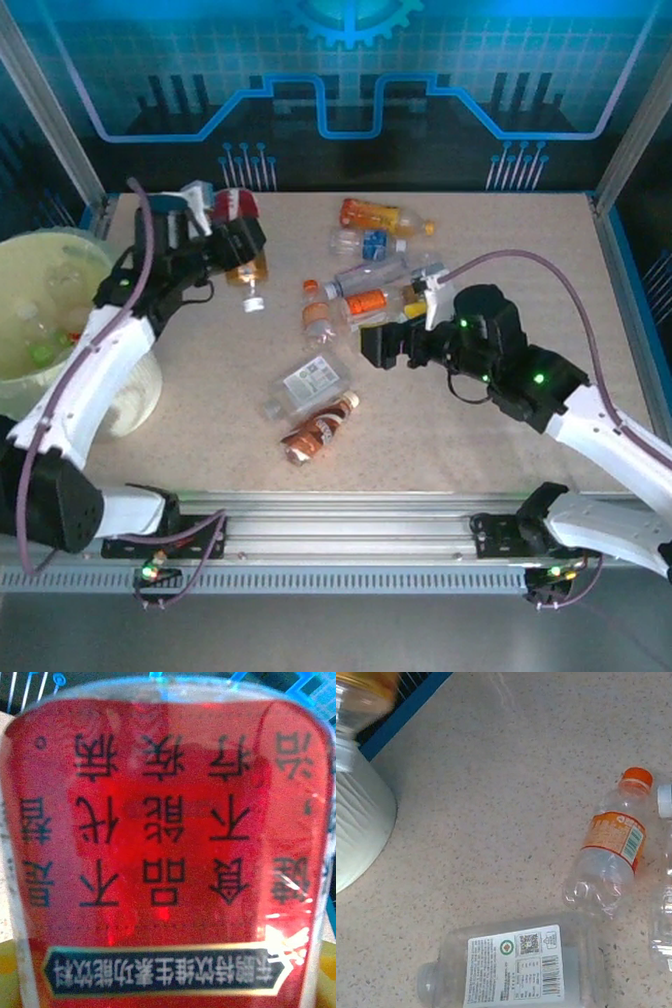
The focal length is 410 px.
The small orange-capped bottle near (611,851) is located 26.5 centimeters from the end effector's fingertips.
